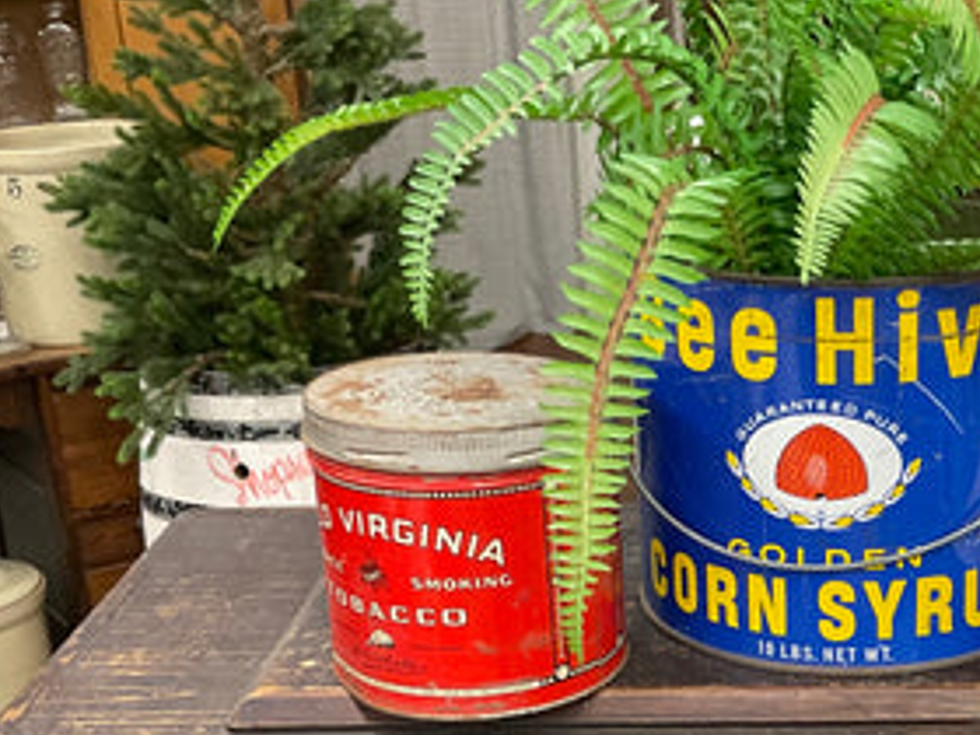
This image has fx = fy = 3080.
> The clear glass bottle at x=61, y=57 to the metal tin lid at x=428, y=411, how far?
2.78 m
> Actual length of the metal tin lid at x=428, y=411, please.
0.10 m
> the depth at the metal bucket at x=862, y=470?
1.26 m
